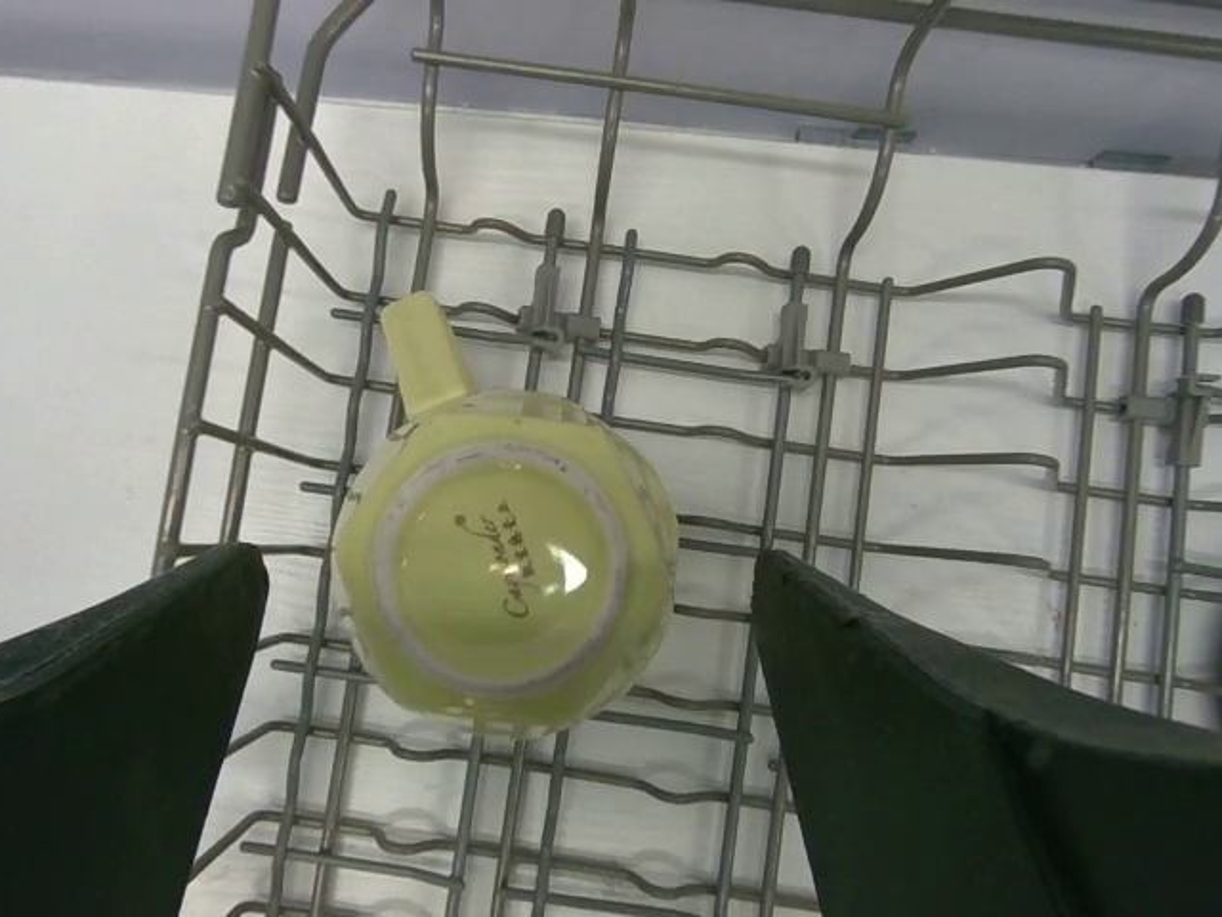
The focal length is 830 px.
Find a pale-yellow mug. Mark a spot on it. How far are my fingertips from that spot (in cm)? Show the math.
Where the fingertips would meet: at (505, 562), depth ≈ 14.9 cm
Pale-yellow mug: at (506, 530), depth ≈ 15.6 cm
Ahead = object depth - fingertip depth = 15.6 - 14.9 = 0.7 cm
Right of the fingertips ≈ 0.0 cm
Down from the fingertips ≈ -0.5 cm
Straight-line distance = √(ahead² + right² + down²) = √(0.7² + 0.0² + (-0.5)²) = 0.9 cm
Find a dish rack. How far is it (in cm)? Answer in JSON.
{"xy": [333, 845], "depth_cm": 26.8}
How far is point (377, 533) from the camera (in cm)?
15.8
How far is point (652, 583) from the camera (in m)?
0.16
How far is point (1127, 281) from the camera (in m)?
0.28
